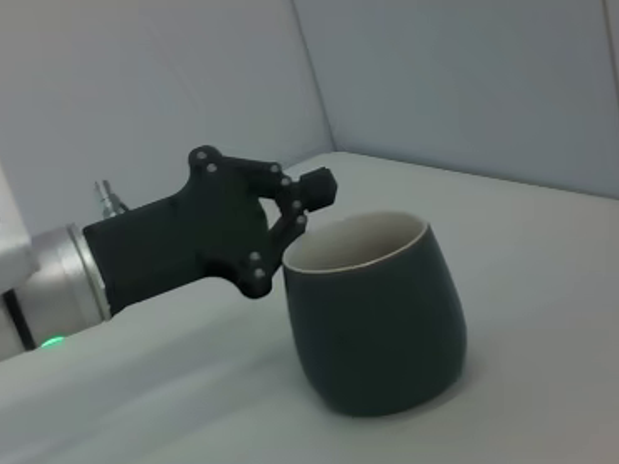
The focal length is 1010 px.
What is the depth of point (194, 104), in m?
0.945
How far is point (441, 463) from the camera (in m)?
0.480
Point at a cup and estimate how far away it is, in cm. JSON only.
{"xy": [379, 321], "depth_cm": 50.6}
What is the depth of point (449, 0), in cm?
73.8
